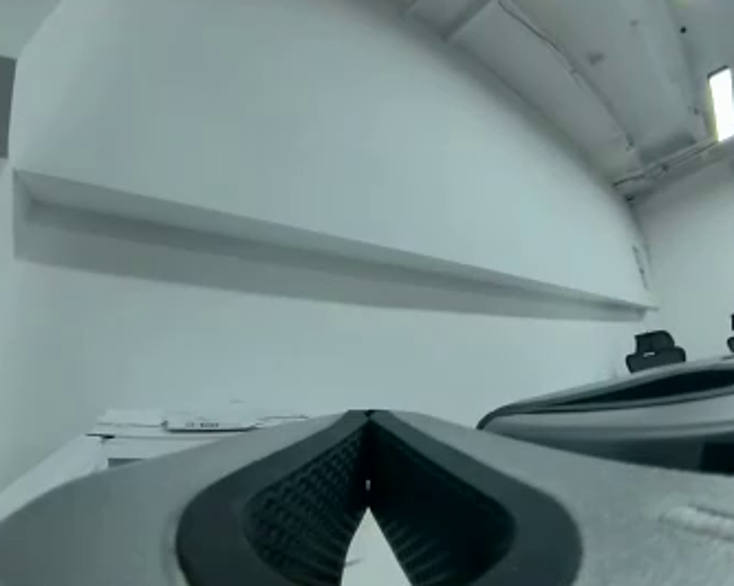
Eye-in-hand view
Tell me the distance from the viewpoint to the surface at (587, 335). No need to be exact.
It's roughly 210 cm from the lens.
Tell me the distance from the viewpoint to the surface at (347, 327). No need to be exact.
It's roughly 105 cm from the lens.
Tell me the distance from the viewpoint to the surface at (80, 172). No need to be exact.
It's roughly 56 cm from the lens.
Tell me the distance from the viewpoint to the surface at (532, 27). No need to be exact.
It's roughly 152 cm from the lens.
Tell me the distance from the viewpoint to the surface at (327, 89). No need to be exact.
It's roughly 104 cm from the lens.
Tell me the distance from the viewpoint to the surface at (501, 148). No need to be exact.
It's roughly 170 cm from the lens.
